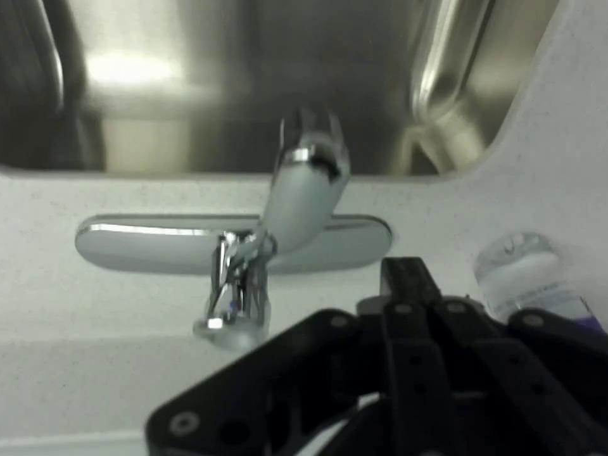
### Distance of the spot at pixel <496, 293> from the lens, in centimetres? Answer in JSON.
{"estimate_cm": 41.1}

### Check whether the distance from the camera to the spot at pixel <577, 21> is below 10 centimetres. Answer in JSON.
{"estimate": false}

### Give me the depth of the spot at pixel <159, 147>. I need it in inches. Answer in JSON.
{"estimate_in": 15.8}

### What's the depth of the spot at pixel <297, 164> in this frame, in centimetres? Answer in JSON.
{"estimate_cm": 16.1}

